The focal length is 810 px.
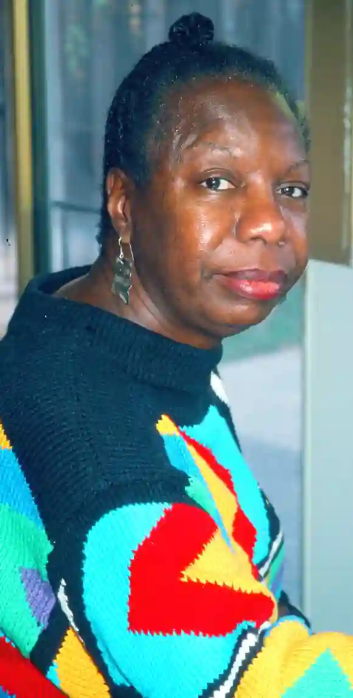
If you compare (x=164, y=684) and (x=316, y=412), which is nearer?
(x=164, y=684)

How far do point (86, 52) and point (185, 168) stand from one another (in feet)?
5.02

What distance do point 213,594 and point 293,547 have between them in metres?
1.37

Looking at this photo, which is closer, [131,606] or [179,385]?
[131,606]

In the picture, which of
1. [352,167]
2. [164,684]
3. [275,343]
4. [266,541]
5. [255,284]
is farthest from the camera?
[275,343]

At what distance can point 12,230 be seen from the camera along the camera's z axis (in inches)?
87.3

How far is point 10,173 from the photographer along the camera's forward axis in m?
2.22

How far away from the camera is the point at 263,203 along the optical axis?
788mm

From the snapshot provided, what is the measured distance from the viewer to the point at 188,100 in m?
0.79

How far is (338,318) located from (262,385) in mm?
442

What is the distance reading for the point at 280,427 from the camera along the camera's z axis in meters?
1.92

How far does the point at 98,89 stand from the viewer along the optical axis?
212 centimetres

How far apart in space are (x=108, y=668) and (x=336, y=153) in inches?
43.9

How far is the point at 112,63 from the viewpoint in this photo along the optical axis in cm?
210

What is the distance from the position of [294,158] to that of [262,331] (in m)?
1.08

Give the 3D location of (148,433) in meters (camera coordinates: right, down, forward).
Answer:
(-0.02, 0.07, 0.71)

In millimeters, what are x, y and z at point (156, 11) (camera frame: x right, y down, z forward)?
(-49, -829, 1989)

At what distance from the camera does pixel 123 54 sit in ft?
6.79

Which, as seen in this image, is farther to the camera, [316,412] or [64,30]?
[64,30]

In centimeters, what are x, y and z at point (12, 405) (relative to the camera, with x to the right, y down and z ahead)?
(-15, 5, 72)

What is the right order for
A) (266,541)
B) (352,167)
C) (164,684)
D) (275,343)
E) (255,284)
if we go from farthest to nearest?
(275,343), (352,167), (266,541), (255,284), (164,684)

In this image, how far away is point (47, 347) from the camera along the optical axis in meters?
0.76

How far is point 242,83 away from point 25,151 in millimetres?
1404
